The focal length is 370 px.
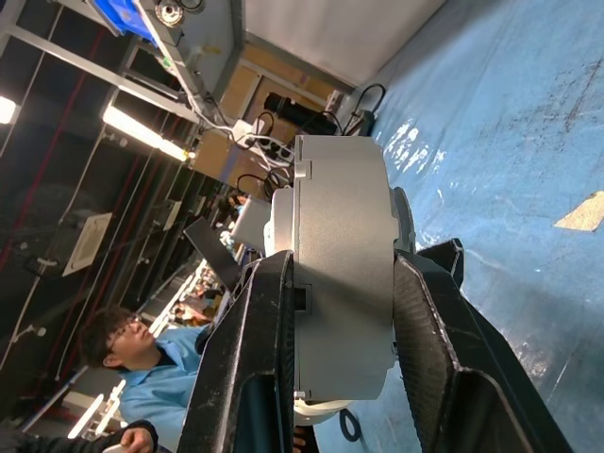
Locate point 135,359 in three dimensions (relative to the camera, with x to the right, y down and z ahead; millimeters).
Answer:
(-479, 387, 1098)

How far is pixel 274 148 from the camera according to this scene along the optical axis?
3.477 feet

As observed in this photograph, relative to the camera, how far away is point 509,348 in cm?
6.5

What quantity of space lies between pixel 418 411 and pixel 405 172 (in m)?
0.436

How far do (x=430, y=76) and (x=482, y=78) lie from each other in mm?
189

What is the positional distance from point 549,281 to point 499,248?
0.053 meters

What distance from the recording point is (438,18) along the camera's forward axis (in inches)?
26.32

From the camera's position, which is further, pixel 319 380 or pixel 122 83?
pixel 122 83

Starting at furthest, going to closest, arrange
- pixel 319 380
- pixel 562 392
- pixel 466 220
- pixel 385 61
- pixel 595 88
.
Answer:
pixel 385 61 → pixel 466 220 → pixel 595 88 → pixel 562 392 → pixel 319 380

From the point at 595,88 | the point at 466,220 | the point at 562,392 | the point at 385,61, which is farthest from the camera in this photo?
the point at 385,61

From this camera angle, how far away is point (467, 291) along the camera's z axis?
254 millimetres

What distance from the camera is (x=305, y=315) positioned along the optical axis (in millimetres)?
93

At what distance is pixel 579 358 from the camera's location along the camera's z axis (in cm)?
16.2

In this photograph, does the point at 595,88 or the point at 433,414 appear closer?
the point at 433,414

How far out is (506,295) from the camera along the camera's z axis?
21.5cm

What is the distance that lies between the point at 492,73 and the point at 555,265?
0.269 meters

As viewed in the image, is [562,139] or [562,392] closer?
[562,392]

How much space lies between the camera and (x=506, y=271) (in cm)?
22.5

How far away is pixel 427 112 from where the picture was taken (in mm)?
509

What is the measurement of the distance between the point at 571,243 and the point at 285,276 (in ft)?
0.592

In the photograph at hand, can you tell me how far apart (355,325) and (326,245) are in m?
0.021

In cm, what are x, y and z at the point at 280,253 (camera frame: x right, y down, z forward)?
(-0.4, 0.6, 9.1)

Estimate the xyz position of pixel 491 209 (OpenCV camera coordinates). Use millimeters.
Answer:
(144, -14, 273)
